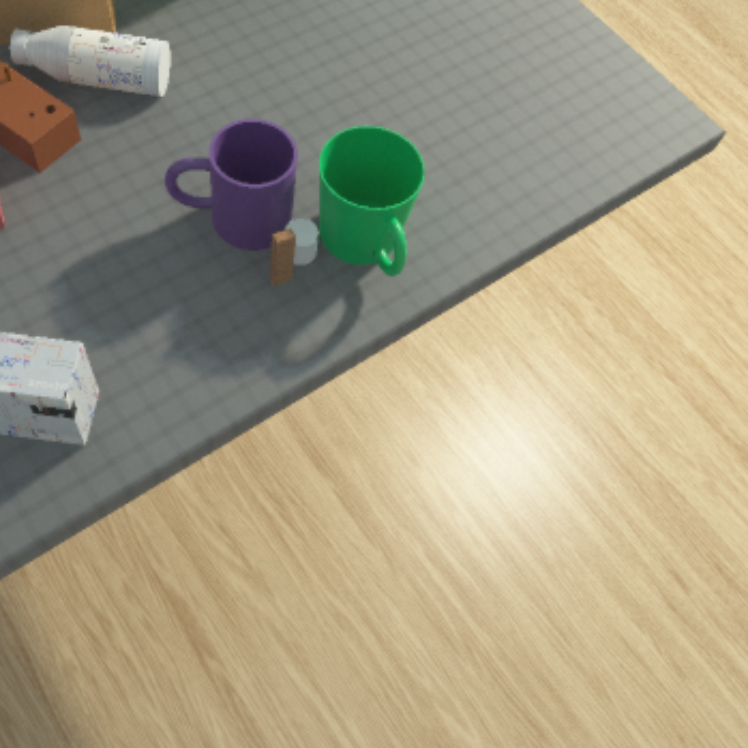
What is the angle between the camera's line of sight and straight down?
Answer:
about 27°
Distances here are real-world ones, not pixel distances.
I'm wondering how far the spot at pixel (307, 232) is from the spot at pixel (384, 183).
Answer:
about 8.5 centimeters
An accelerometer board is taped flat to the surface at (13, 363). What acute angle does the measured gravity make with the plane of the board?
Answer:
about 90°
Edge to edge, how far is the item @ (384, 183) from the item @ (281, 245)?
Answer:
about 3.6 centimeters
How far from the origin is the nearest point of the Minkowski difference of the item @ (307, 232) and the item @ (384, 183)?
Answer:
about 0.5 centimeters
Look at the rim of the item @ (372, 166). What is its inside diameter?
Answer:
about 8.0 centimeters
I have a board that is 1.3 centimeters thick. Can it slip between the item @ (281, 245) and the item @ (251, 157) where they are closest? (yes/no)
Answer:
yes
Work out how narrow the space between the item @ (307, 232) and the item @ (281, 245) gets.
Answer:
about 1.0 centimeters
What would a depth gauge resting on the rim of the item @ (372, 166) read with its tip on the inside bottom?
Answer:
about 8.2 centimeters
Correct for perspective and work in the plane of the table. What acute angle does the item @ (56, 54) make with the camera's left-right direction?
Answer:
about 5°
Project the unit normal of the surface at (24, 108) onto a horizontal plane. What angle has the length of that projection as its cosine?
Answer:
about 90°
